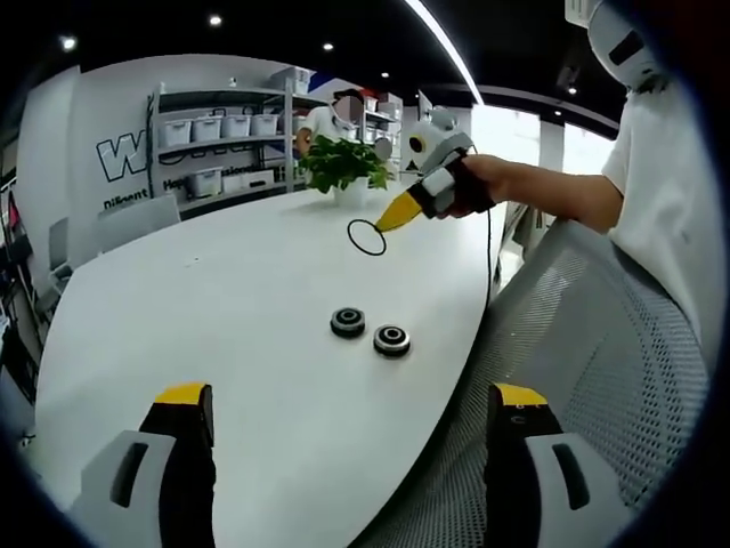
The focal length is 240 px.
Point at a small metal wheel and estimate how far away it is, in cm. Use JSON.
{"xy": [348, 320], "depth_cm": 28.9}
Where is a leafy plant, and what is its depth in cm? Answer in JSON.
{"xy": [335, 162], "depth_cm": 84.0}
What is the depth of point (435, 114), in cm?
24.2
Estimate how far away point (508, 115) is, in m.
3.798
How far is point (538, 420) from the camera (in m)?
0.062
